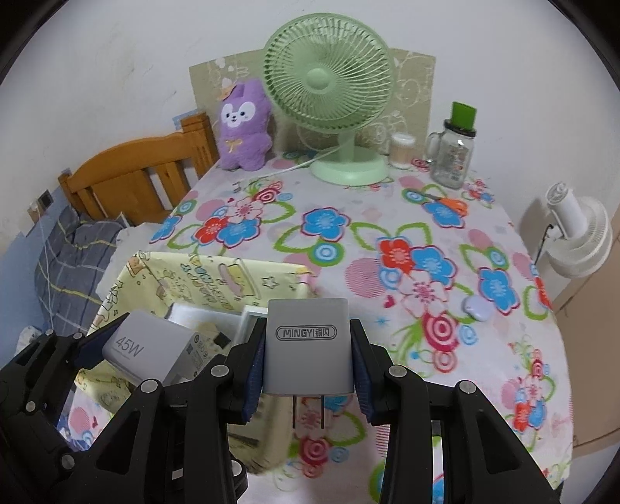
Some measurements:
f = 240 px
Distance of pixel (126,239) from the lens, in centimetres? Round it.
51

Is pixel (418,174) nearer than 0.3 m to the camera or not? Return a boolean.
False

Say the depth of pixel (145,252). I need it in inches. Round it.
8

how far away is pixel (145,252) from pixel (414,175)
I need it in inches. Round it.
20

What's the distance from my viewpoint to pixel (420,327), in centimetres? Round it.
24

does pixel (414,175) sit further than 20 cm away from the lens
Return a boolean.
True

